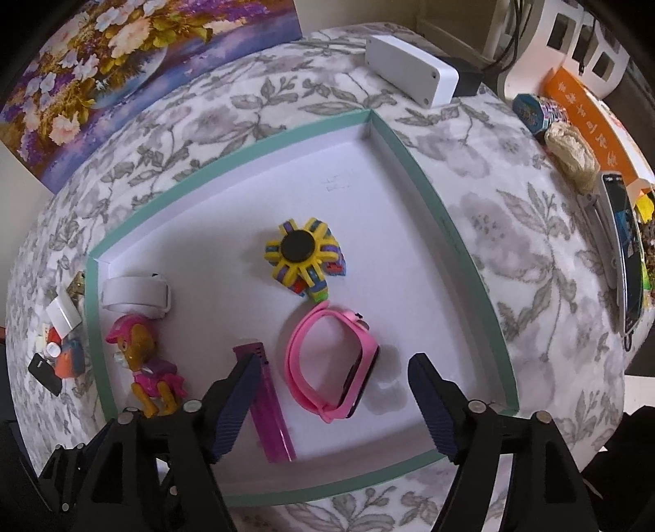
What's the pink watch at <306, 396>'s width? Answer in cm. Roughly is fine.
5 cm
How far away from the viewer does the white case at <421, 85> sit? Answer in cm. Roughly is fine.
17 cm
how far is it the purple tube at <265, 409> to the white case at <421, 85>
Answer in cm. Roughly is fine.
30 cm
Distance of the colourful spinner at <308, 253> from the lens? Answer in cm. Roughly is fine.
12 cm
